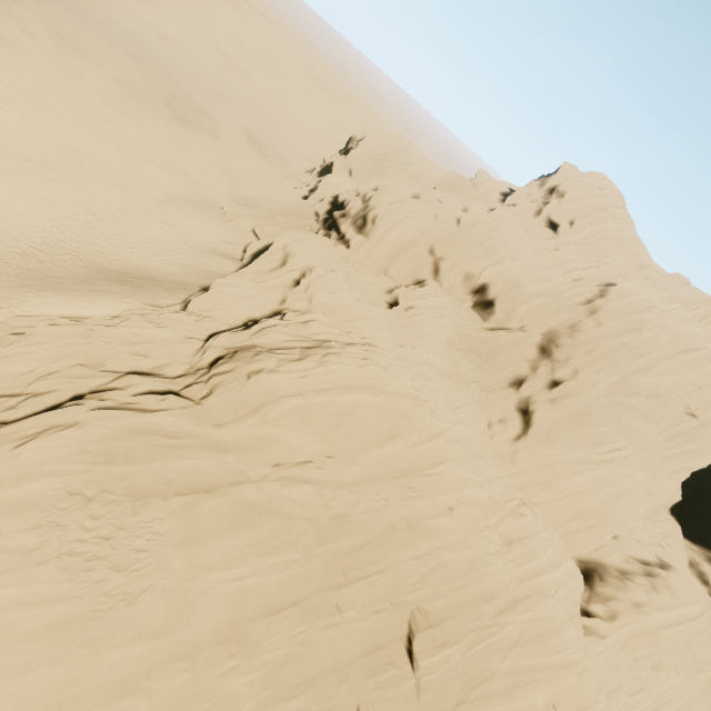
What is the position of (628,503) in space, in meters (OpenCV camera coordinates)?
(17.61, 9.58, 22.95)

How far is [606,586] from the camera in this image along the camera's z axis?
936 inches

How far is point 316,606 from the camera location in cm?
1481

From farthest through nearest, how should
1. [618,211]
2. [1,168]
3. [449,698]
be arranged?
[618,211] → [1,168] → [449,698]

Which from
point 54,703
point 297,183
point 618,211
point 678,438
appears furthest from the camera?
point 297,183

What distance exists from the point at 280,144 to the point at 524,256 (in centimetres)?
5898

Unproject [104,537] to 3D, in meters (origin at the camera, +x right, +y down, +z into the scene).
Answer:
(-7.25, 5.26, 10.29)

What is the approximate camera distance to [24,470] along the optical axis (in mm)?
10164

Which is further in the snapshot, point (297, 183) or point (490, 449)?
point (297, 183)

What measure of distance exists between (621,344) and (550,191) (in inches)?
757

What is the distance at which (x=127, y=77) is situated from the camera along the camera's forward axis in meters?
39.4

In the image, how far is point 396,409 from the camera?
51.4ft

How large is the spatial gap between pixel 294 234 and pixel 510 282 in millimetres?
18330

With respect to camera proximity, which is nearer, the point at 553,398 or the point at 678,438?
the point at 553,398

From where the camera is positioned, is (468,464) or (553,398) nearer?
(468,464)

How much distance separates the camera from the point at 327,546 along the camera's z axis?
47.4 feet

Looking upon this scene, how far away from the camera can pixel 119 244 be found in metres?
28.0

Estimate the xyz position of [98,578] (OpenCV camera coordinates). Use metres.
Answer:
(-7.07, 6.12, 9.77)

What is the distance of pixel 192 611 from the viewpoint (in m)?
11.3

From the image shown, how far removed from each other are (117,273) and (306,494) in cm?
2230

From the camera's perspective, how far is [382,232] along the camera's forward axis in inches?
1155

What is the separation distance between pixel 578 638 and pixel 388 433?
14652 mm

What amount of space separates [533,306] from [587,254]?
9326 millimetres
